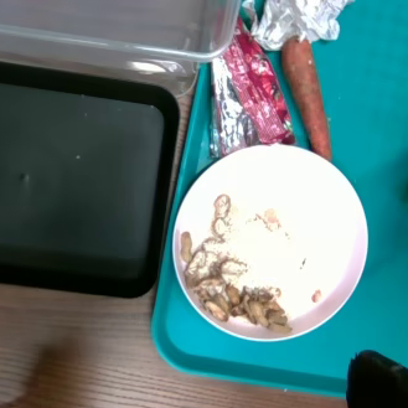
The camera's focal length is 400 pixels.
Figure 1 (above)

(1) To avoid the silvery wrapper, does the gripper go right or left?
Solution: left
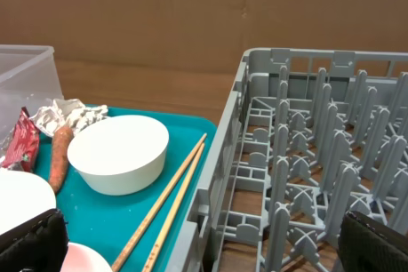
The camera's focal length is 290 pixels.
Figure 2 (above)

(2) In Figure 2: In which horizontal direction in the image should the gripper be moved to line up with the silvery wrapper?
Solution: left
